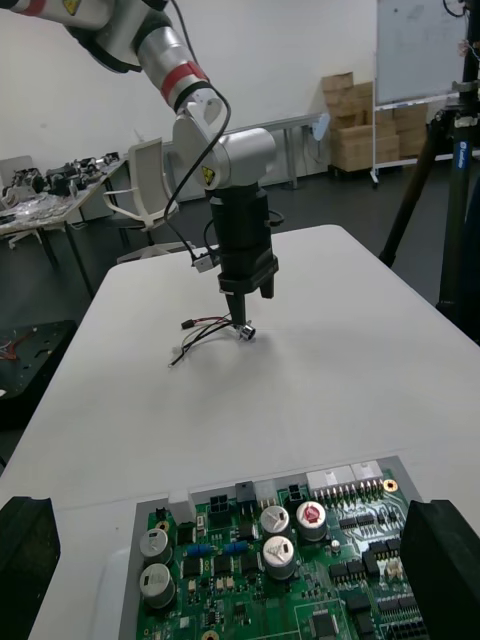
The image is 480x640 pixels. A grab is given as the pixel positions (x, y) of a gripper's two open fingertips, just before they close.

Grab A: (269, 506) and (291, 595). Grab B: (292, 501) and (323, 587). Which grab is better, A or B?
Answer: A

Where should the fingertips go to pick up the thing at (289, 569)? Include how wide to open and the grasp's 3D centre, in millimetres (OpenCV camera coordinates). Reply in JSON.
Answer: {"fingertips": [[273, 496], [292, 610]], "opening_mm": 68, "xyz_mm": [28, 135, 233]}

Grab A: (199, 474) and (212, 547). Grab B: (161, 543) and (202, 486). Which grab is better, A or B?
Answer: B

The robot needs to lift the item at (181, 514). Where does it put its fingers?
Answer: [[183, 479], [193, 553]]

